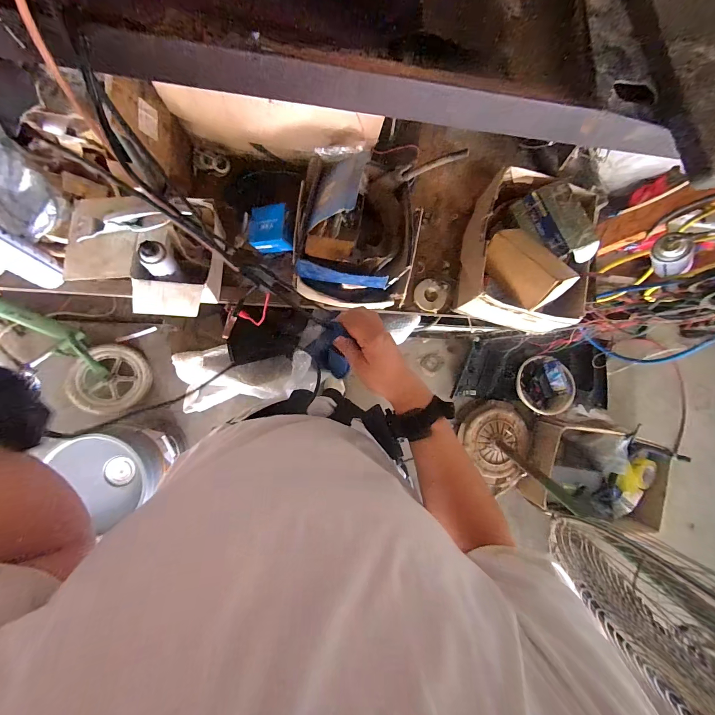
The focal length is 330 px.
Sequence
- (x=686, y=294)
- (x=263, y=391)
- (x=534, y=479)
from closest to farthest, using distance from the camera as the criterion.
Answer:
(x=686, y=294) → (x=263, y=391) → (x=534, y=479)

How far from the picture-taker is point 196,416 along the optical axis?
1.332 m

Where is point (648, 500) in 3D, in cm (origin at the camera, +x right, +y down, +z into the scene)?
(113.6, 55.4, 127.0)

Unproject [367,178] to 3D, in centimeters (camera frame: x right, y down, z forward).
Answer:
(2.4, -39.9, 72.4)

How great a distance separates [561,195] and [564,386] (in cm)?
88.4

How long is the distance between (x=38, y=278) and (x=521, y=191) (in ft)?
3.633

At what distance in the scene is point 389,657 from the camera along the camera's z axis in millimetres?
171

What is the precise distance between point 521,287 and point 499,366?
782mm

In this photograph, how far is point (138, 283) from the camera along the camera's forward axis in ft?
2.111

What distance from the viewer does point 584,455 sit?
4.332 feet

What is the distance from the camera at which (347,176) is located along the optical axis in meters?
0.631

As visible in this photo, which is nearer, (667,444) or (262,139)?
(262,139)

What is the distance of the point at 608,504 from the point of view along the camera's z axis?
1295mm

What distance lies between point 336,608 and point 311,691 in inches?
1.41

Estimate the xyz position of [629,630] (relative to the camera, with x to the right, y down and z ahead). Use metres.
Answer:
(0.492, 0.490, 0.590)

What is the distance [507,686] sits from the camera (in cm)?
17.4

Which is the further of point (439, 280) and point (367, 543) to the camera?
point (439, 280)

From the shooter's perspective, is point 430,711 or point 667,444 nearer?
point 430,711

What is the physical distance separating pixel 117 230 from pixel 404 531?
757 mm

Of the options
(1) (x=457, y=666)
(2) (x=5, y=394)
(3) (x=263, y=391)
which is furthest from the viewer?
(3) (x=263, y=391)

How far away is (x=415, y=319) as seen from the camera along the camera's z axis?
1.135 metres

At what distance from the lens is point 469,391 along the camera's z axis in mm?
1428

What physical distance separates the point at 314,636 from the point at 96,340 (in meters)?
1.478
